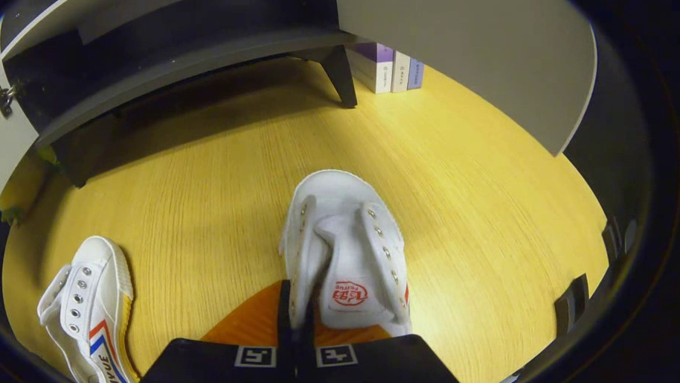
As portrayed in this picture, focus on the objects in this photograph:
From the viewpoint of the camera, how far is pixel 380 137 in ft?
0.93

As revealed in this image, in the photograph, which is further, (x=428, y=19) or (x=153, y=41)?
(x=153, y=41)

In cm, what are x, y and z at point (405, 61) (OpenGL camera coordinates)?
(11.9, 23.3, -32.5)

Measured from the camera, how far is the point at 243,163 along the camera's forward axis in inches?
10.03

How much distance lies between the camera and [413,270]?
181 mm

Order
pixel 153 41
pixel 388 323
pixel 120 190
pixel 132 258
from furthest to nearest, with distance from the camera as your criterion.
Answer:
pixel 153 41 > pixel 120 190 > pixel 132 258 > pixel 388 323

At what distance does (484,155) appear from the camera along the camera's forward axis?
0.27m

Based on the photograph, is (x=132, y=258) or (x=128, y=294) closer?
(x=128, y=294)

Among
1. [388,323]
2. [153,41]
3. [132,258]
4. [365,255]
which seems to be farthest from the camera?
[153,41]

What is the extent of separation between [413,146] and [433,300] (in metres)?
0.19

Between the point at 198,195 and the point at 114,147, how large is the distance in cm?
28.3

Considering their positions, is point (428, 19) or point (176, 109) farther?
point (176, 109)

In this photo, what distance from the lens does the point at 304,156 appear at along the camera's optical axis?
0.861 ft

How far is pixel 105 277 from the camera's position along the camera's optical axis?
0.358ft

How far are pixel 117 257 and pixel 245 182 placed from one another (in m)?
0.16

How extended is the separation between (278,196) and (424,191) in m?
0.15

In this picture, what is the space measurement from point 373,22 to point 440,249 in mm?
234

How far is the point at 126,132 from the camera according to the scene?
309 millimetres

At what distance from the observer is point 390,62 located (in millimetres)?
320

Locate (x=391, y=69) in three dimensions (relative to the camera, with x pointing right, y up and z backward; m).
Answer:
(0.093, 0.216, -0.330)

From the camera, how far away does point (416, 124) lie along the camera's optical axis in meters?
0.30

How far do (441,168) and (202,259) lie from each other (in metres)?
0.27

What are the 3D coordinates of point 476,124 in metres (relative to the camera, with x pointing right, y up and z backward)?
(0.217, 0.109, -0.310)
